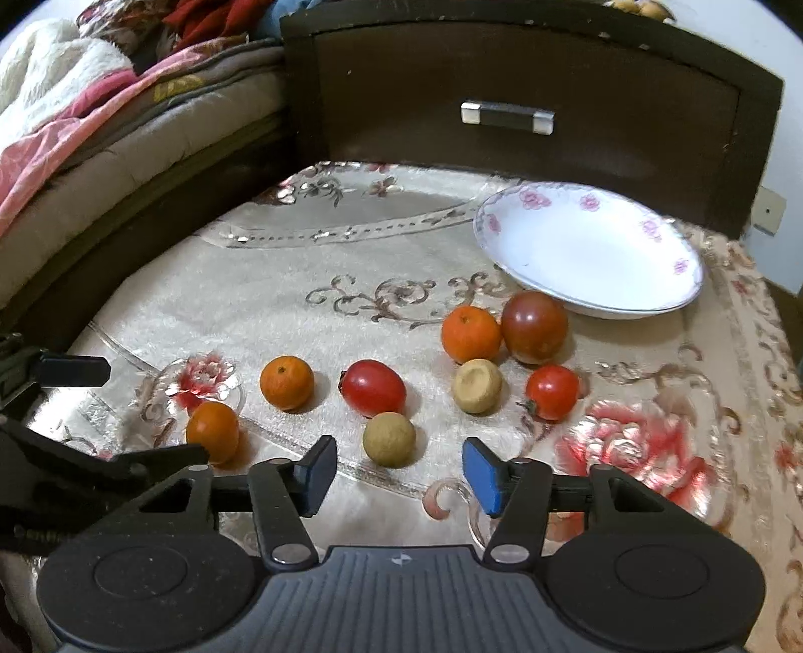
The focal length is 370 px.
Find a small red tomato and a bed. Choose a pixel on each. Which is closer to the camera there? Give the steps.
Small red tomato: pixel (552, 392), depth: about 17.7 cm
Bed: pixel (126, 131), depth: about 23.4 cm
Depths: 17.7 < 23.4
Closer to the camera: small red tomato
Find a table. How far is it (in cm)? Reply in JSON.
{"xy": [281, 302], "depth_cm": 27.2}
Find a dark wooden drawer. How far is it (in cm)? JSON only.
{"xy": [507, 76], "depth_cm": 27.4}
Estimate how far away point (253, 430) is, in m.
0.201
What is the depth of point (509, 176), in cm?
35.4
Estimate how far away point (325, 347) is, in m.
0.239
